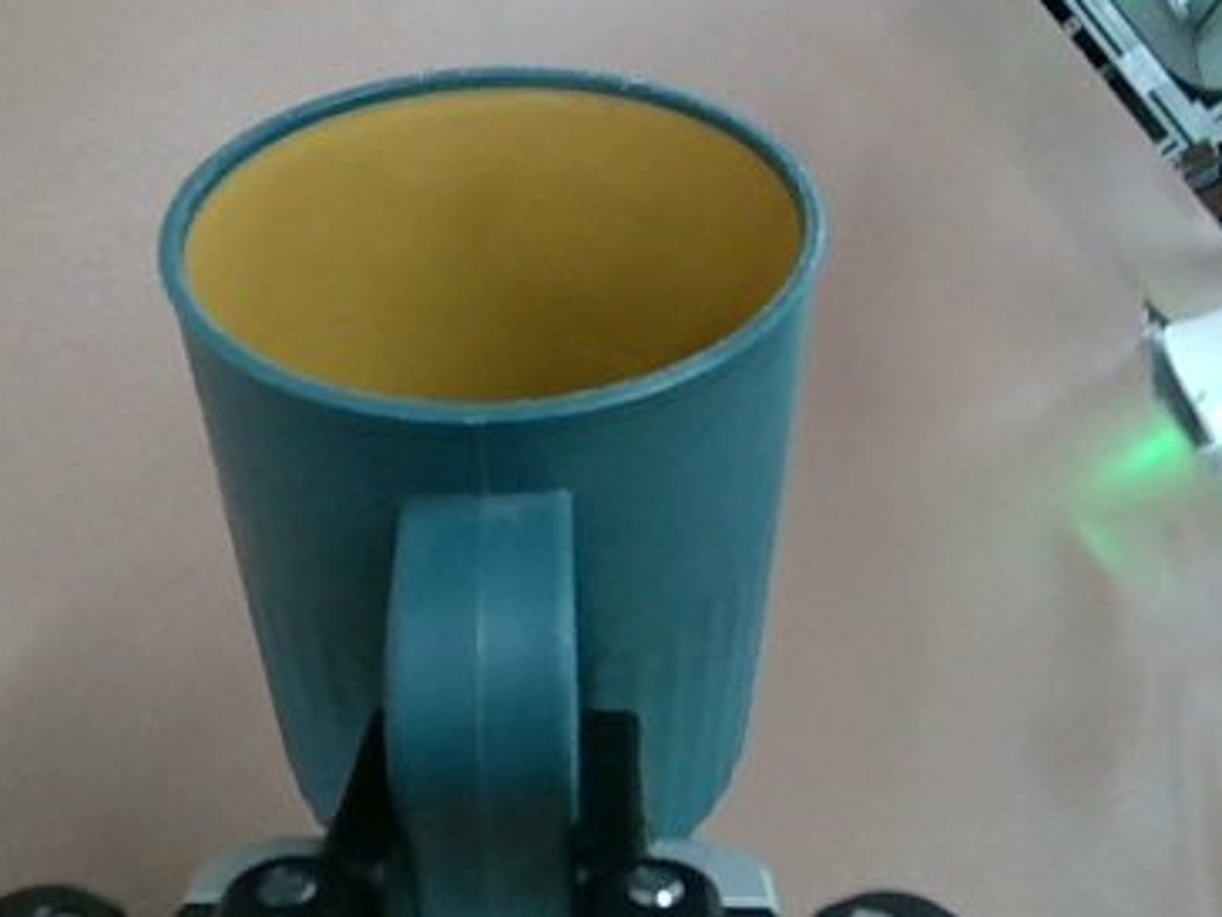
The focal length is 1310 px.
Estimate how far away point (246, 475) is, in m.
0.145
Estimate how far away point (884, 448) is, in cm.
66.9
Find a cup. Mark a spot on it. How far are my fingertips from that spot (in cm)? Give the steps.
Where the fingertips would meet: pixel (499, 785), depth ≈ 16.4 cm
Cup: pixel (491, 310), depth ≈ 20.2 cm
Forward = object depth - fingertip depth = 20.2 - 16.4 = 3.8 cm
Right of the fingertips ≈ -0.3 cm
Down from the fingertips ≈ -6.0 cm
Distance = sqrt(forward^2 + right^2 + down^2) = sqrt(3.8^2 + (-0.3)^2 + (-6.0)^2) = 7.1 cm
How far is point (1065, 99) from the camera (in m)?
1.483
